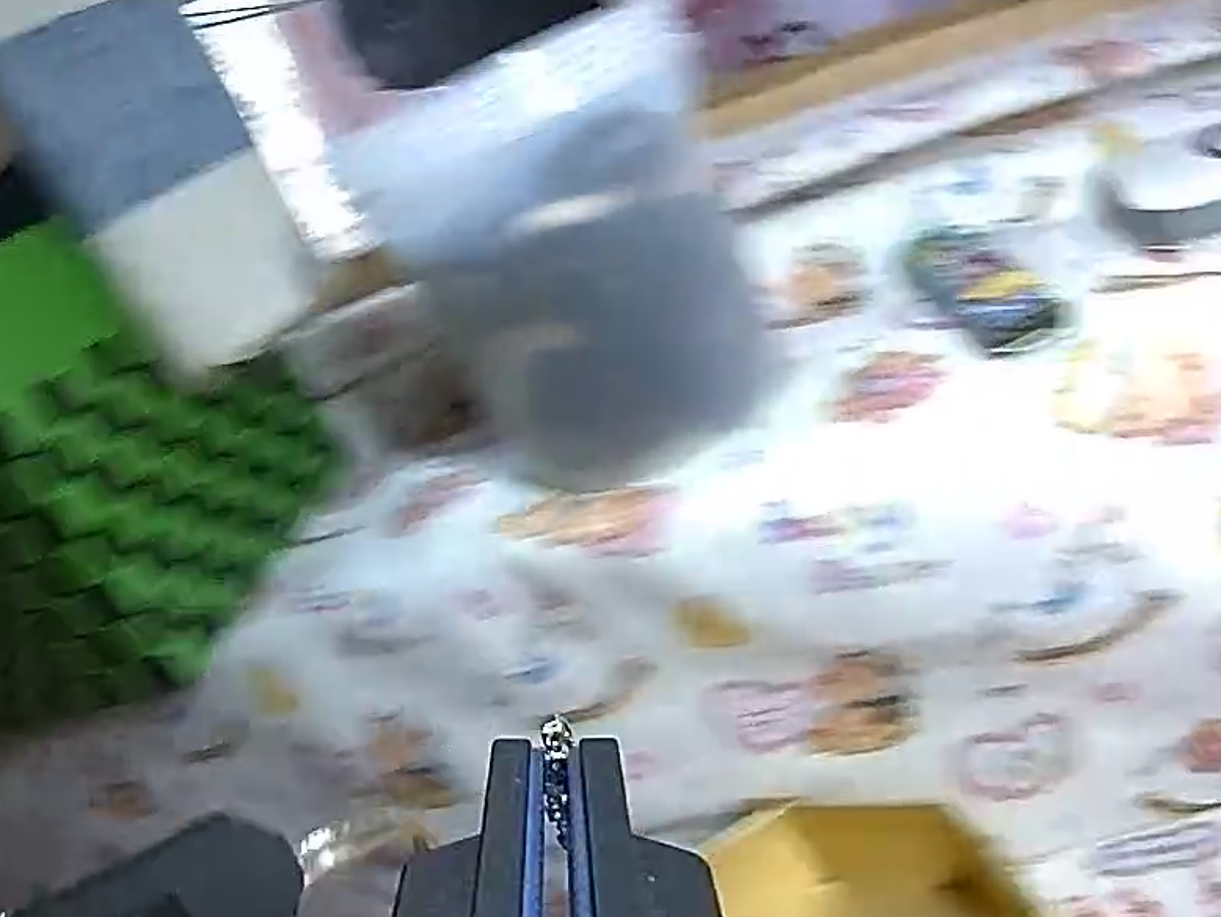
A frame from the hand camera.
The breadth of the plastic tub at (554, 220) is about 7.3 centimeters.
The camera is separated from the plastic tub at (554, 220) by 20.8 centimeters.
